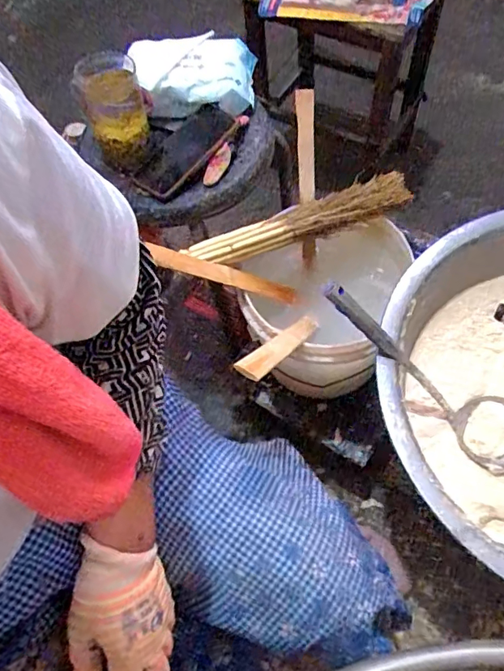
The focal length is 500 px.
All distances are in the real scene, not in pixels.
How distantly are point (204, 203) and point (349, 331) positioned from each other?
0.322m

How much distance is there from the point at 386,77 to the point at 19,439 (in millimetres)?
1247

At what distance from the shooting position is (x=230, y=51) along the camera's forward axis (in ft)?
2.416

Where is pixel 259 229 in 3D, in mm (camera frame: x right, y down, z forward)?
(11, -152, 714)

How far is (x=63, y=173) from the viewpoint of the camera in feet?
0.863

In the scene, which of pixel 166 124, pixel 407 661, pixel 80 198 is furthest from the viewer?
pixel 166 124

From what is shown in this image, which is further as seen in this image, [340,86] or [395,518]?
[340,86]

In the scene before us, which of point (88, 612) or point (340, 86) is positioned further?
point (340, 86)

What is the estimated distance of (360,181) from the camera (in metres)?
0.749

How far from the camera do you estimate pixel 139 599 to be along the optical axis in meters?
0.424

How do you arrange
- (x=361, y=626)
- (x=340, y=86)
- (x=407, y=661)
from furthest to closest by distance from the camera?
1. (x=340, y=86)
2. (x=361, y=626)
3. (x=407, y=661)

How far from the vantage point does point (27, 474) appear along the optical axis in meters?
0.256

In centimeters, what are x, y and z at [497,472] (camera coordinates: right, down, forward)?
(32.6, 18.1, 65.4)

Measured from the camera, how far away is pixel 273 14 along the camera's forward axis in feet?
3.208

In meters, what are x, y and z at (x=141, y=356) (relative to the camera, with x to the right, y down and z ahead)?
(-0.092, 0.017, 0.420)

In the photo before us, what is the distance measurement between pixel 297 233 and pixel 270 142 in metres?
0.155

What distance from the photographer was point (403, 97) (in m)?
1.218

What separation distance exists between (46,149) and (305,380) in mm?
587

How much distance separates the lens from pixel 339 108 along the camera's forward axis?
4.589 ft

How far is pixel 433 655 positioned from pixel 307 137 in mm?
658

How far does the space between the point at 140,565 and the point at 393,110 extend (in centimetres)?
124.4

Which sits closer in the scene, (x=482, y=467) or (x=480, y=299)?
(x=482, y=467)

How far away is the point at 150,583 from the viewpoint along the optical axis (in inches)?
17.09
